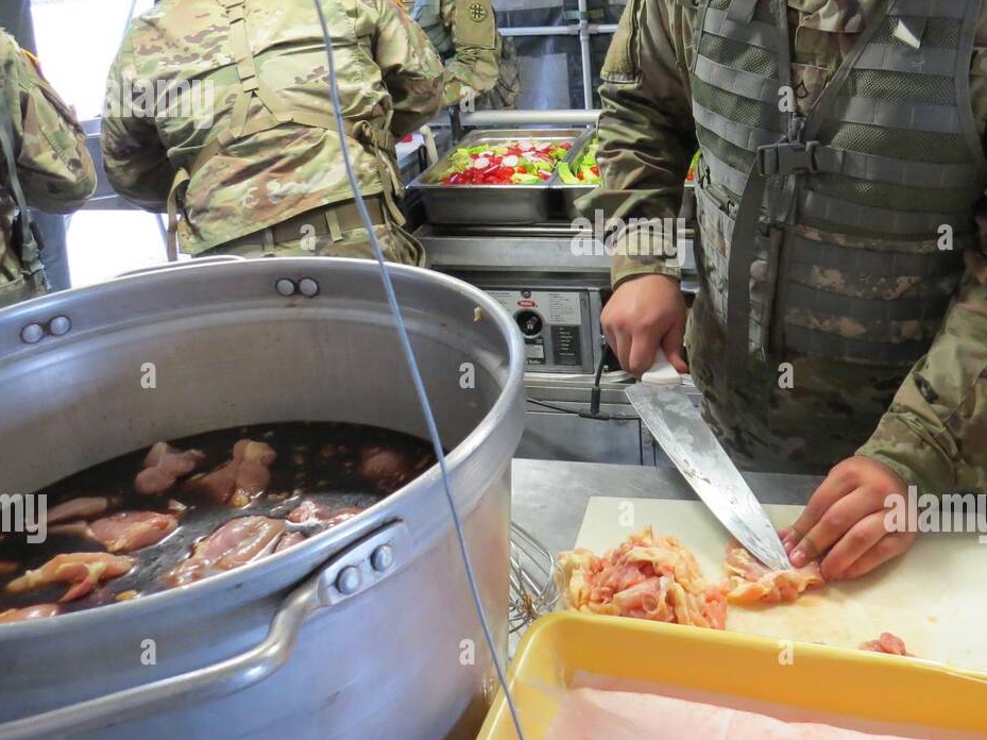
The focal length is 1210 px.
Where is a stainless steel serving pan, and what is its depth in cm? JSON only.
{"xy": [489, 196], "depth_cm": 225.3}
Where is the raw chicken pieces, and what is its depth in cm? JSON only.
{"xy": [643, 583], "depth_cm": 99.8}
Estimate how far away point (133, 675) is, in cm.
58.3
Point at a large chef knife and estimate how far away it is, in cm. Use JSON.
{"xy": [702, 461], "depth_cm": 113.5}
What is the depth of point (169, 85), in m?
1.959
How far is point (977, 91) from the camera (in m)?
1.102
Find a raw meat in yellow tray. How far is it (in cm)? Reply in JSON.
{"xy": [725, 732], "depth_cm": 83.5}
